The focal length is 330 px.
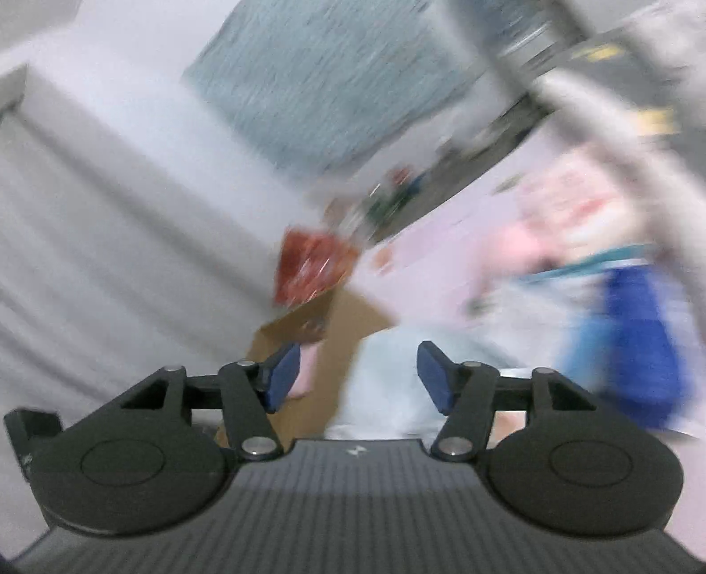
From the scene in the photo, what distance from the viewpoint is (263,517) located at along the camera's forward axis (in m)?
0.042

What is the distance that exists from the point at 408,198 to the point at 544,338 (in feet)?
5.679

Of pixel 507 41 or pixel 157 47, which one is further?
pixel 157 47

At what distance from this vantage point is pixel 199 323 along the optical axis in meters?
1.570

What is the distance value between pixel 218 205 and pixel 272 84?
29.39 inches

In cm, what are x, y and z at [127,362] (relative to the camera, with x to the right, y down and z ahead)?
(-102.1, 35.3, 122.6)

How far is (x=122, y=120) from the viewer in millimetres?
1308

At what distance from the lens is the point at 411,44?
1.319 metres

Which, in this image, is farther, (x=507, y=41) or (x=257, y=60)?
(x=257, y=60)

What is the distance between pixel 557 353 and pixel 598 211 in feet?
0.578

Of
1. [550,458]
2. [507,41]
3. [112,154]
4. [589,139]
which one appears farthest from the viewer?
[112,154]

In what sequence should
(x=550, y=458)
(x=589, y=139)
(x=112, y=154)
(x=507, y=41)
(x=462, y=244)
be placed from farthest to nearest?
(x=112, y=154) > (x=507, y=41) > (x=462, y=244) > (x=589, y=139) > (x=550, y=458)

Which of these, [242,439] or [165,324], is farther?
[165,324]

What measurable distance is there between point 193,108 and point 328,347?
195.8 centimetres

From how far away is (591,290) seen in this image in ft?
0.852

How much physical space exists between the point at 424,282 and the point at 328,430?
323mm

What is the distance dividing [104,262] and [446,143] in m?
1.920

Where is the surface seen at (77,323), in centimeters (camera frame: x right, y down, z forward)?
(-123.7, 18.4, 110.4)

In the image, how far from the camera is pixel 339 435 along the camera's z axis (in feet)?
1.276

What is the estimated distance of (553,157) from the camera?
45.9 cm

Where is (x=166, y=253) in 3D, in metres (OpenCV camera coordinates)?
(-0.994, -0.167, 1.571)

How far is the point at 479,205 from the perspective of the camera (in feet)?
1.943

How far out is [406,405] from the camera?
0.347m
